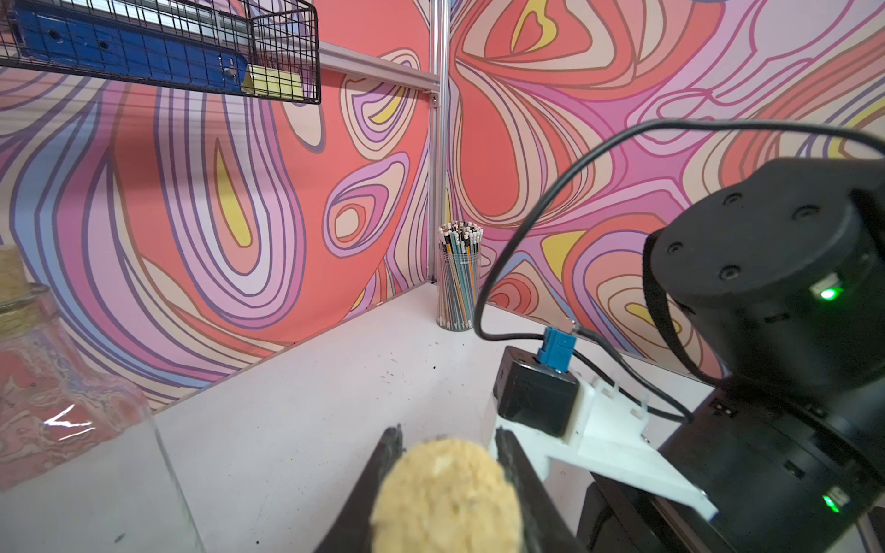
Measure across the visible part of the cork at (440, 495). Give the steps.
Real size ≈ 3.1 cm
Edge pixels: (377, 495), (516, 495)
Apparent size = 516 - 377 = 139 px
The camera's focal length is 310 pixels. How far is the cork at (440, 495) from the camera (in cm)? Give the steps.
Distance = focal length · real size / apparent size = 310 · 3.1 / 139 = 6.9 cm
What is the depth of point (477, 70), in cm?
67.4
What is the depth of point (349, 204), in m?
0.634
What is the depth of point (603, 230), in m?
0.596
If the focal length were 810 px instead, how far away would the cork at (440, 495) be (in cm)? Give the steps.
Distance = focal length · real size / apparent size = 810 · 3.1 / 139 = 18.1 cm
